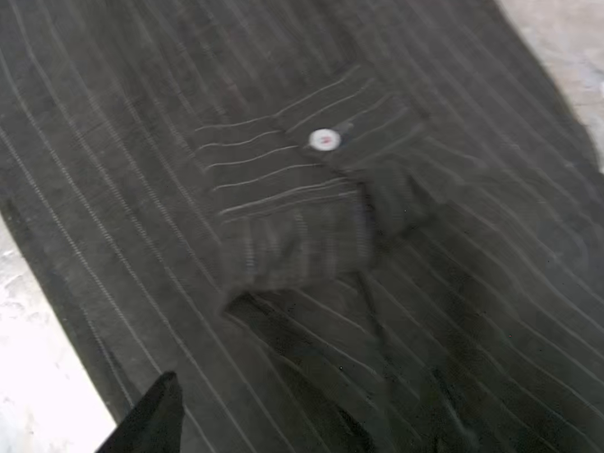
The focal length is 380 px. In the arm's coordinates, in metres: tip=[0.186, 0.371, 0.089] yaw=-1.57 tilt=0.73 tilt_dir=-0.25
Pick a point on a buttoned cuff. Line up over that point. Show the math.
Buttoned cuff: pixel (288, 177)
Going straight down, the gripper lands at: (255, 341)
Error right in the picture ~ 0.014 m
Error up in the picture ~ 0.069 m
Picture right, in the arm's axes = (cos(yaw), sin(yaw)) = (cos(-1.57), sin(-1.57)) = (0.001, -1.000)
Picture up, in the arm's axes = (-sin(yaw), cos(yaw)) = (1.000, 0.001)
Move = error right * picture right + error up * picture up = 0.014 * (0.001, -1.000) + 0.069 * (1.000, 0.001) = (0.069, -0.014) m
New position = tip + move = (0.186, 0.371) + (0.069, -0.014) = (0.255, 0.357) m
Distance to move = sqrt(0.069**2 + (-0.014)**2) = 0.070 m
Lined up before moving (within 0.02 m)? 0.070 >= 0.02, so no
